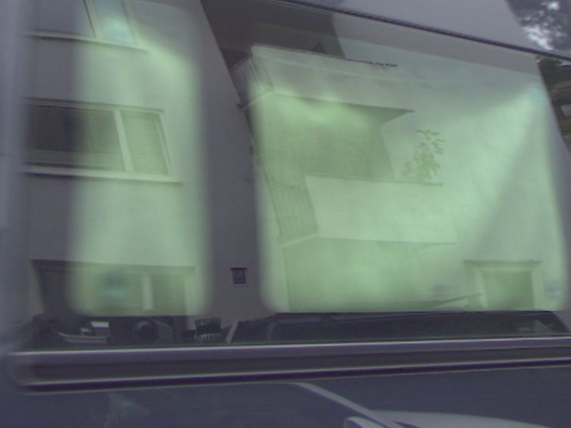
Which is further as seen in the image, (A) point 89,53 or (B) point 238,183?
(B) point 238,183

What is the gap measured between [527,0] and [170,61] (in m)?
0.89

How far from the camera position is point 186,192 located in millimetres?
1377

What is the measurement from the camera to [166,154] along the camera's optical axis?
1411 millimetres

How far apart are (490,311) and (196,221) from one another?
0.61 meters

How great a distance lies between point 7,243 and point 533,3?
4.43ft

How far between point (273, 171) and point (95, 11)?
41 centimetres

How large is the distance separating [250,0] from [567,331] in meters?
0.94

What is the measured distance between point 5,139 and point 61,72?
13cm

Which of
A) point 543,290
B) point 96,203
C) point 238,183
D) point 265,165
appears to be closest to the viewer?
point 96,203

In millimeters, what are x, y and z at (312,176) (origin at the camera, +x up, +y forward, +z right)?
(69, 1669, 47)

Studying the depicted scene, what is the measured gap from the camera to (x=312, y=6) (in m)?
1.65

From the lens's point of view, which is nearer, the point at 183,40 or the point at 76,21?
the point at 76,21

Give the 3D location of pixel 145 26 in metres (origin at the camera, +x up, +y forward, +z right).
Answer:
(0.31, 1.47, -0.25)

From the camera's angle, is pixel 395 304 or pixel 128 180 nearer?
pixel 128 180

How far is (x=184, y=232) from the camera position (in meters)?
1.41

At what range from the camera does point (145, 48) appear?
4.66 ft

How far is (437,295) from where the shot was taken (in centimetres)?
168

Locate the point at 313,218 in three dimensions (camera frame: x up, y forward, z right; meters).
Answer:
(-0.01, 1.56, 0.05)

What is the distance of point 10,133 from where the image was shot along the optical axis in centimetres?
116

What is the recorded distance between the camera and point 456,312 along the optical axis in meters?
1.74

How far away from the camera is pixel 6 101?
3.85ft

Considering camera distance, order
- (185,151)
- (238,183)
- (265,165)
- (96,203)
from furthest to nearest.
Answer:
(238,183) → (265,165) → (185,151) → (96,203)
